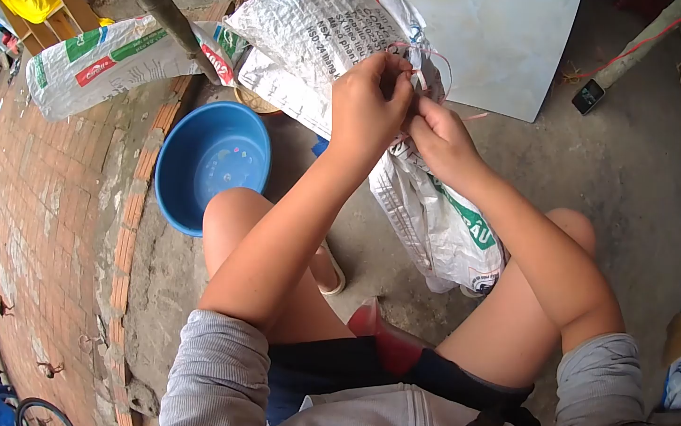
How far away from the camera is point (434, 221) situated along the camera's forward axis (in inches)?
17.16

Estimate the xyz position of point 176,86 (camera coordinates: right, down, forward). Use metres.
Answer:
(-0.637, -0.463, 0.898)

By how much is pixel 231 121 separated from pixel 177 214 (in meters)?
0.37

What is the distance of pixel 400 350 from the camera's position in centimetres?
47.7

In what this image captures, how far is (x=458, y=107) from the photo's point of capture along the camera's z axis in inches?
32.29

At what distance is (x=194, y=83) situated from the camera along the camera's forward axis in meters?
0.92

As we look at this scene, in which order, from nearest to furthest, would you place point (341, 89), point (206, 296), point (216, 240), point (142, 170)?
point (341, 89) < point (206, 296) < point (216, 240) < point (142, 170)

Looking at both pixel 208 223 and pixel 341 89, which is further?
pixel 208 223

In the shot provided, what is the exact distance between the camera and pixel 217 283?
0.917 feet

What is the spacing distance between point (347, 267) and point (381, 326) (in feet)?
1.05

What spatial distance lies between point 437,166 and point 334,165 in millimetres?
101

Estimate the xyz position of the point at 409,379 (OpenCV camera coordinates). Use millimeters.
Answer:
(108, 279, 416)

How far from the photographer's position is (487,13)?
57.0 centimetres

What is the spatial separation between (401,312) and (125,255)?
3.117 ft

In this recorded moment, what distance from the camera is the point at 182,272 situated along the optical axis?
85.6 centimetres

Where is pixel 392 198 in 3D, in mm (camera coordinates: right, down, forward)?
(75, -20, 418)

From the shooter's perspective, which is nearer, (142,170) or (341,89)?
(341,89)

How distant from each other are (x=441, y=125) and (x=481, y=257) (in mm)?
213

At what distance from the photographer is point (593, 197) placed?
71.3cm

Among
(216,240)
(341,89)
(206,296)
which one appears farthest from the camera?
(216,240)

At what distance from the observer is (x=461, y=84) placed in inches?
29.91

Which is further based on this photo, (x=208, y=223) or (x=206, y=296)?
(x=208, y=223)

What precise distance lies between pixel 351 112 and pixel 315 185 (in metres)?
0.07
